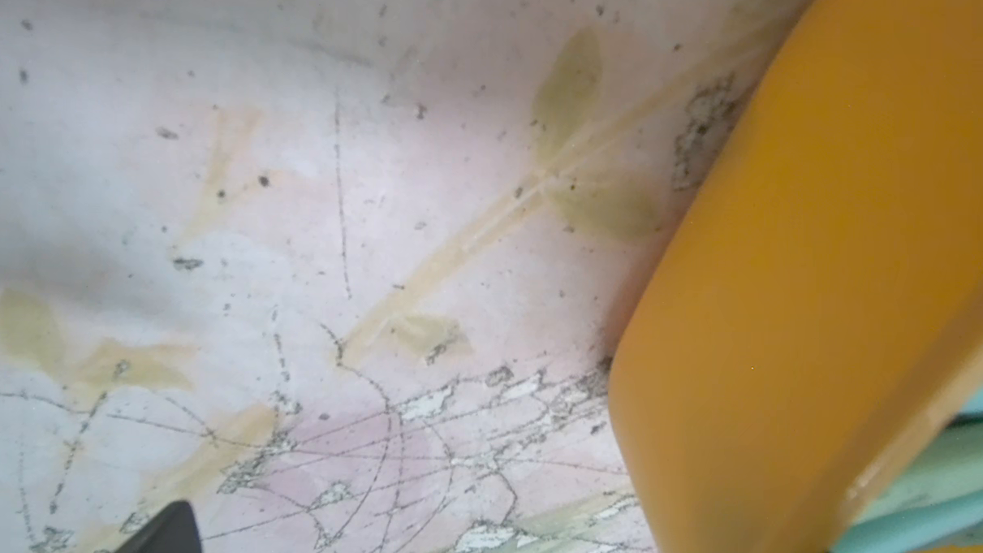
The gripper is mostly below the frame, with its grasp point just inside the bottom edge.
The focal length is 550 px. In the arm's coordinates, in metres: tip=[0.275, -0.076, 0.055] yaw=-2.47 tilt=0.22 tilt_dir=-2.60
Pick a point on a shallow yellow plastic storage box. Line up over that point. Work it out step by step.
Shallow yellow plastic storage box: pixel (854, 199)
Where the gripper would land: (432, 359)
Offset right in the image: about 0.055 m
Offset up in the image: about 0.056 m
Image right, in the arm's axes = (cos(yaw), sin(yaw)) = (cos(-2.47), sin(-2.47)) = (-0.783, -0.622)
Image up, in the arm's axes = (-sin(yaw), cos(yaw)) = (0.622, -0.783)
Move = offset right * image right + offset up * image up = 0.055 * (-0.783, -0.622) + 0.056 * (0.622, -0.783) = (-0.008, -0.078) m
Target = tip + move = (0.275, -0.076) + (-0.008, -0.078) = (0.267, -0.154) m
Distance to move = sqrt((-0.008)^2 + (-0.078)^2) = 0.078 m
Lined up to begin with (within 0.02 m)? 0.078 >= 0.02, so no
